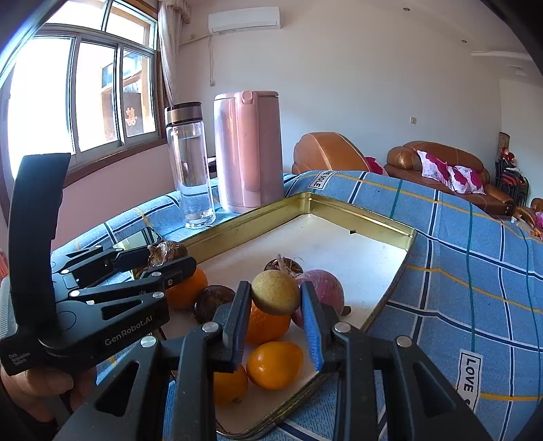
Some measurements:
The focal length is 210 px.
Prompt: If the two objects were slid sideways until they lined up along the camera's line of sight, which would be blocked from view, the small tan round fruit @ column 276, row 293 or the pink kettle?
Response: the pink kettle

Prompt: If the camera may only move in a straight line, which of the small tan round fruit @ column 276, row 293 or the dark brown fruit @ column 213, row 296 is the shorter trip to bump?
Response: the small tan round fruit

